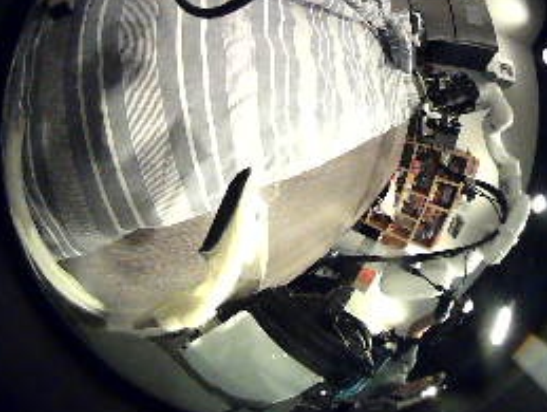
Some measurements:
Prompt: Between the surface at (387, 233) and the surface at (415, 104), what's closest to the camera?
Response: the surface at (415, 104)

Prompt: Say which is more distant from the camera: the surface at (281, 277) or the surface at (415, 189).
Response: the surface at (415, 189)

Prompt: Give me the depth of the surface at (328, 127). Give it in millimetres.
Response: 145 millimeters

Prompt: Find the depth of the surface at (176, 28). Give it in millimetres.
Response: 39 millimeters

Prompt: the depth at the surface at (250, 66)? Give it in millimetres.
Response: 73 millimeters

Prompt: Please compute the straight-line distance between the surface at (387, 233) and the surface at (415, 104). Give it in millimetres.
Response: 2642 millimeters

